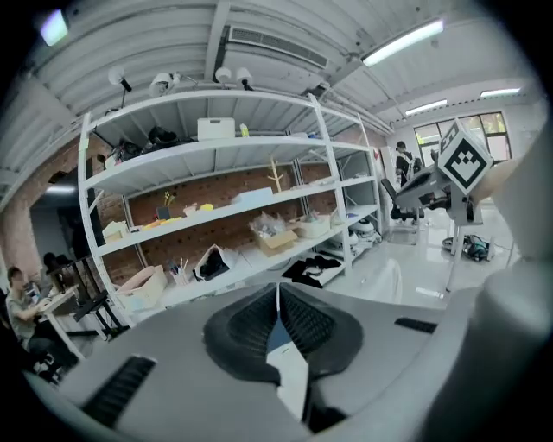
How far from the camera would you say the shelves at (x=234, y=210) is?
roughly 0.749 meters
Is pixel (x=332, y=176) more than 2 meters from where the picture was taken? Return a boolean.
false
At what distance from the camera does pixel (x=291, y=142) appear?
roughly 0.912 meters
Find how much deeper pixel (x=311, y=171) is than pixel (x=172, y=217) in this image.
roughly 0.759 meters
